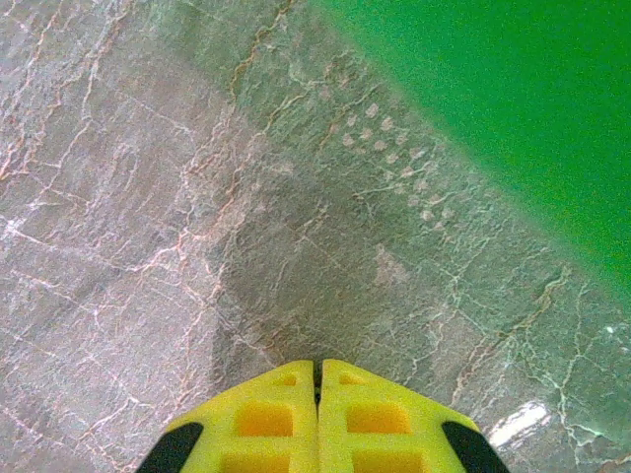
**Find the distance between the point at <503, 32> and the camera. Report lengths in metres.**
~0.086 m

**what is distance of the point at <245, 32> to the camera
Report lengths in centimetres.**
~8.7 cm

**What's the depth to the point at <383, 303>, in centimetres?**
~9.2 cm

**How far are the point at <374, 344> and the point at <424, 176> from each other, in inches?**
~1.6 in

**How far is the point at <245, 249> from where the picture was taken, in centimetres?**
~9.1 cm

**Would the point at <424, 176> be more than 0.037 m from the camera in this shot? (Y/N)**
Y

